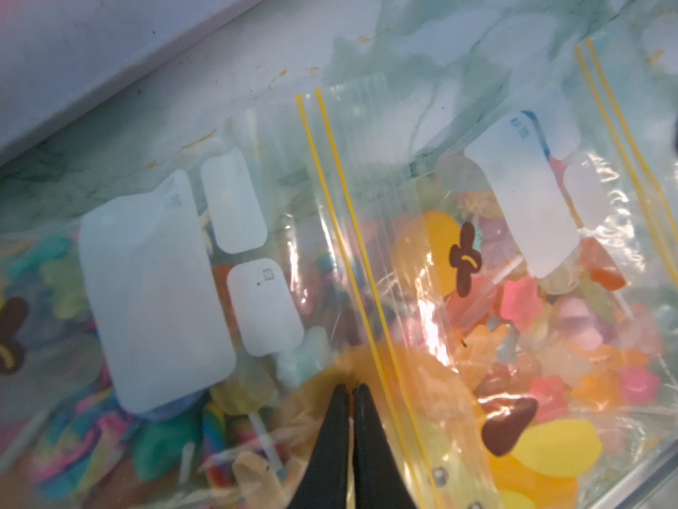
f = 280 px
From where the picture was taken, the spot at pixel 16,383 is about 8.0 centimetres away.
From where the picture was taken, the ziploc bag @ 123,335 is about 8.2 centimetres away.
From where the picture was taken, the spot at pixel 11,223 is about 10.7 centimetres away.
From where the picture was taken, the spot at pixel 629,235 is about 12.7 centimetres away.
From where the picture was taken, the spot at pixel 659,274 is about 13.2 centimetres away.
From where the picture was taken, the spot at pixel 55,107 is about 10.3 centimetres away.
